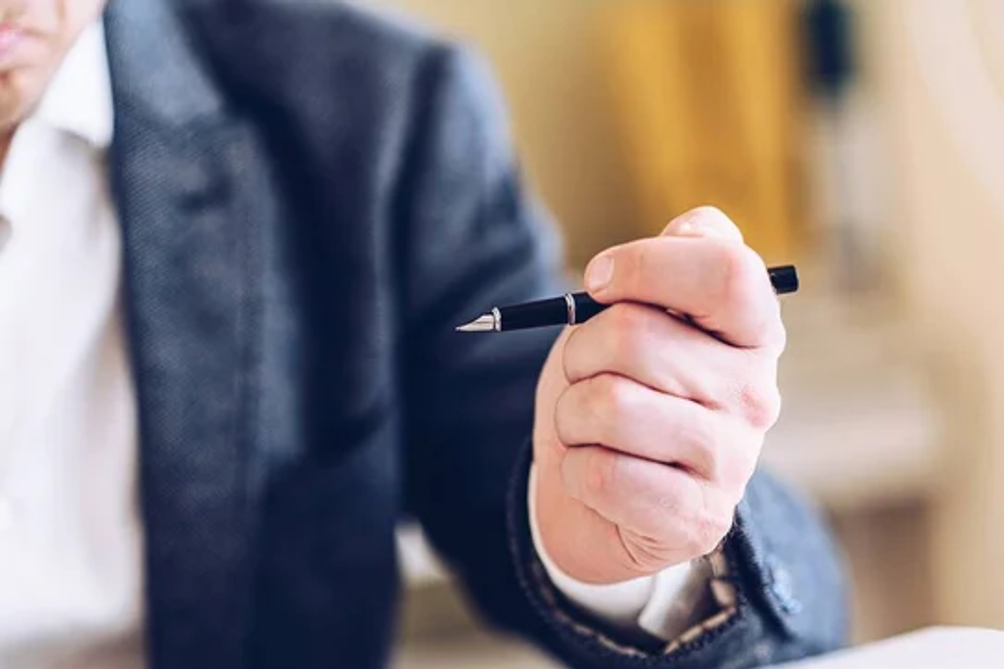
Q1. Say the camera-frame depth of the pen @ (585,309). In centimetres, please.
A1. 70

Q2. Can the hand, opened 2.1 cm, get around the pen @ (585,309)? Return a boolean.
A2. True

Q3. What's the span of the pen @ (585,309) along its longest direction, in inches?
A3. 5

